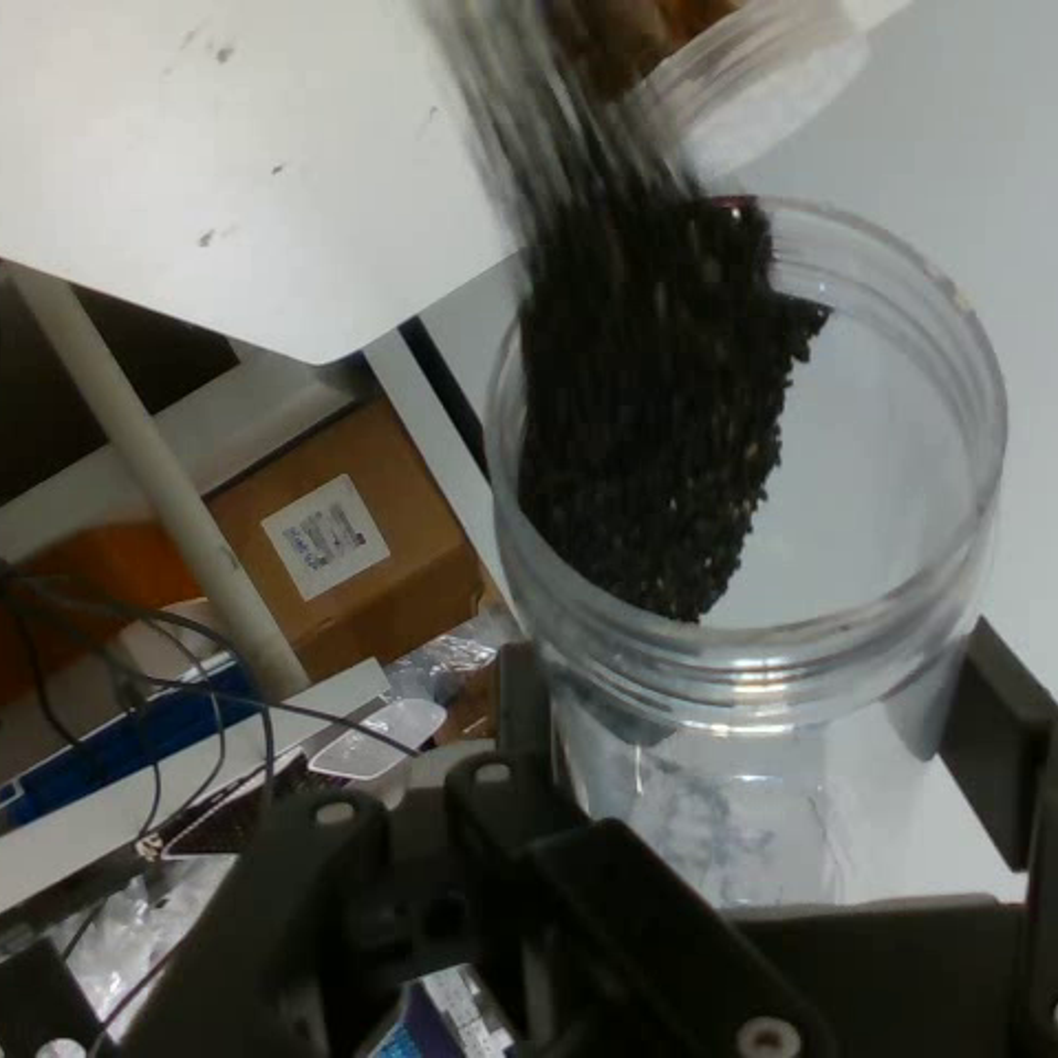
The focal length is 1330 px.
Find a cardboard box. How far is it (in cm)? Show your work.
Location: (338, 541)
Edge pixels: (294, 447), (413, 649)
Apparent size = sqrt((413 - 294)^2 + (649 - 447)^2) = 234 px
Physical size ≈ 23.8 cm
Depth = focal length * physical size / apparent size = 1330 * 23.8 / 234 = 135.3 cm
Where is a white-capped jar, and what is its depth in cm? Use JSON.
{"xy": [746, 56], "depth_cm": 30.4}
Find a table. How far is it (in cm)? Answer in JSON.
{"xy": [117, 179], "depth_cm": 44.7}
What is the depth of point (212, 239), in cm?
53.4
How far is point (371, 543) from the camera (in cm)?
135.0
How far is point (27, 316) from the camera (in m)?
1.256
